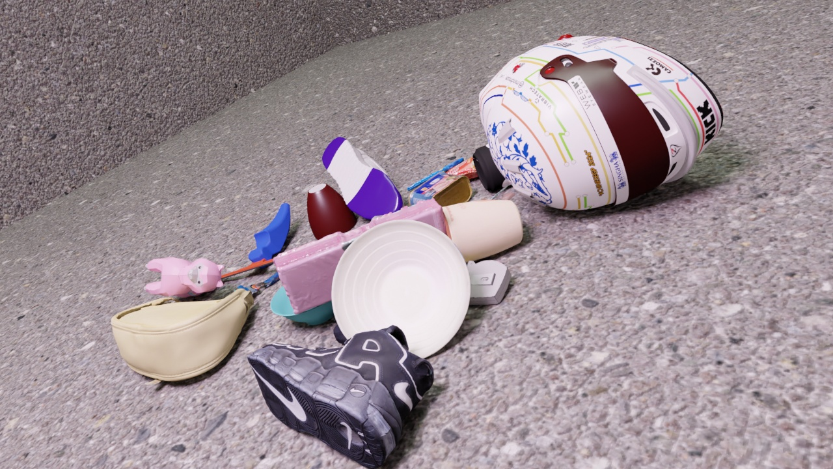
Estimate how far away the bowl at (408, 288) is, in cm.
75.5
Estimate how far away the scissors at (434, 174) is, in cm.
117.5
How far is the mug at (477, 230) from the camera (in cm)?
86.7
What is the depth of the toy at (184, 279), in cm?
104.4
